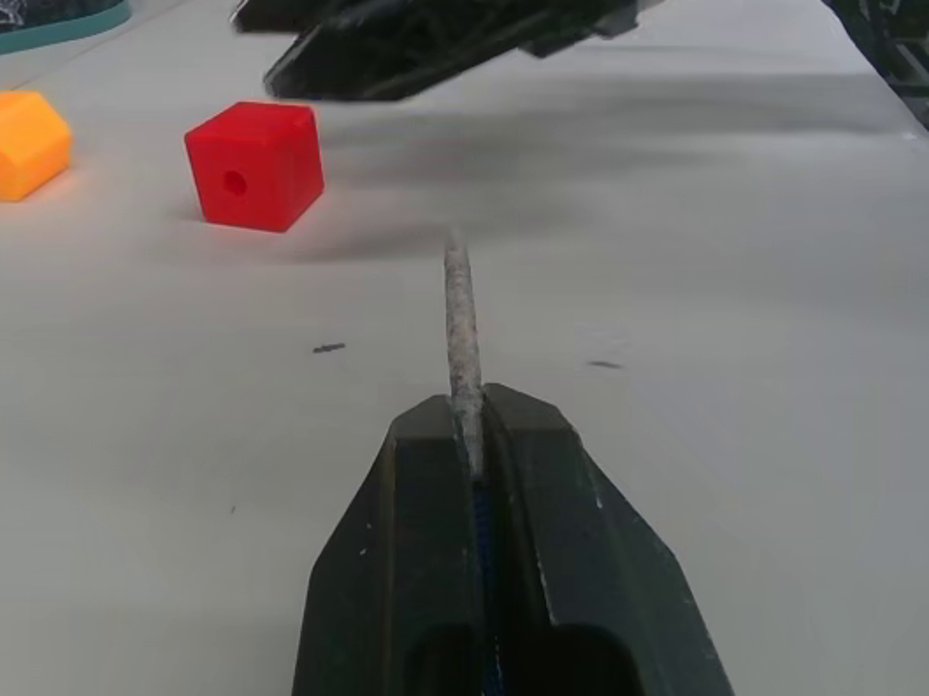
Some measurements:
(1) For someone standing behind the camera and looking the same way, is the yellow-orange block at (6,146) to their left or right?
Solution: left
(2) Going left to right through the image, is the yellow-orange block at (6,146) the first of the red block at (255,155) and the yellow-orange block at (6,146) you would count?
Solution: yes
